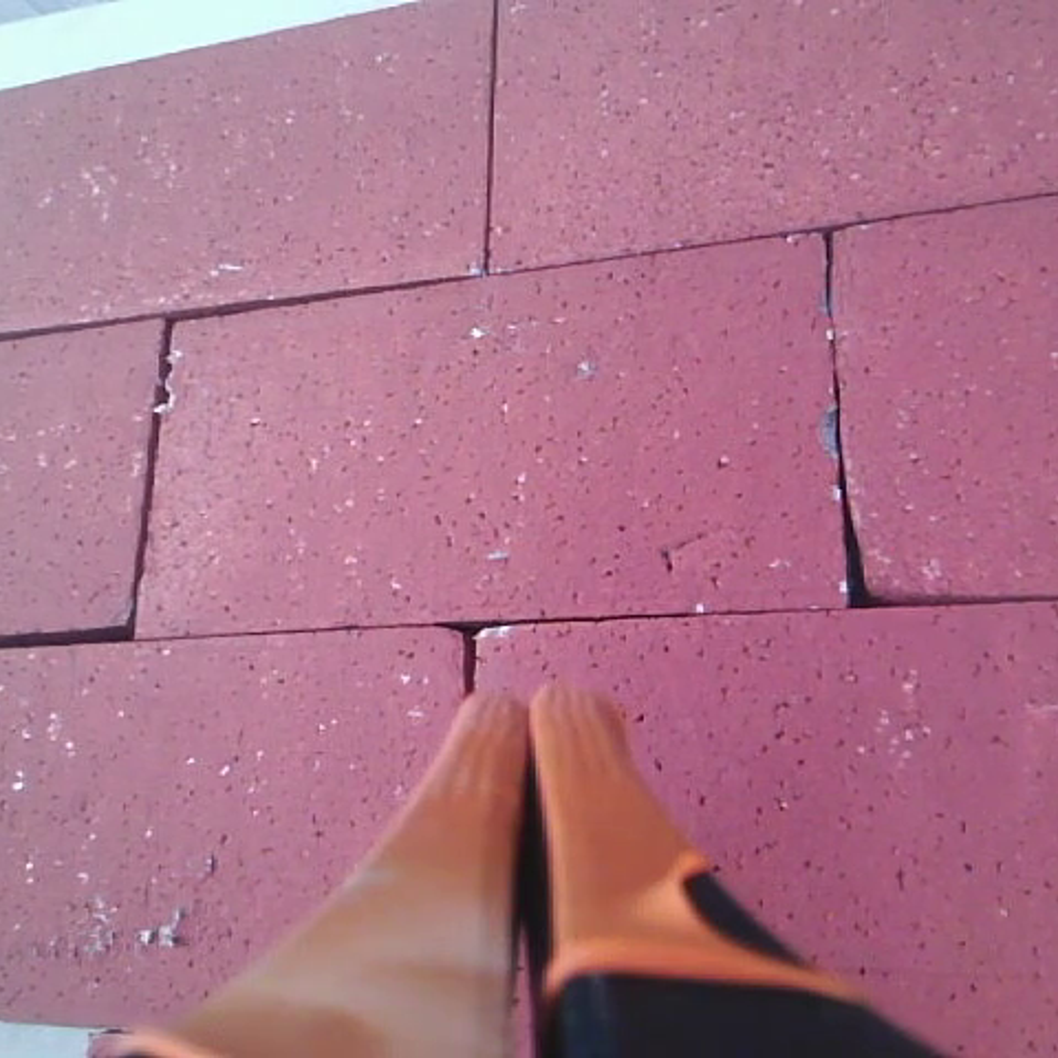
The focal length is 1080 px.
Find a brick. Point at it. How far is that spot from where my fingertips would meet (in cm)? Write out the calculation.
Where the fingertips would meet: at (534, 771), depth ≈ 12.0 cm
Brick: at (1043, 353), depth ≈ 30.6 cm
Ahead = object depth − fingertip depth = 30.6 − 12.0 = 18.6 cm
Right of the fingertips ≈ 14.2 cm
Down from the fingertips ≈ -6.8 cm
Straight-line distance = √(ahead² + right² + down²) = √(18.6² + 14.2² + (-6.8)²) = 24.4 cm
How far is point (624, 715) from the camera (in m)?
0.315
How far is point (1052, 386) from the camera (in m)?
0.303
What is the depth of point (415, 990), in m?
0.065
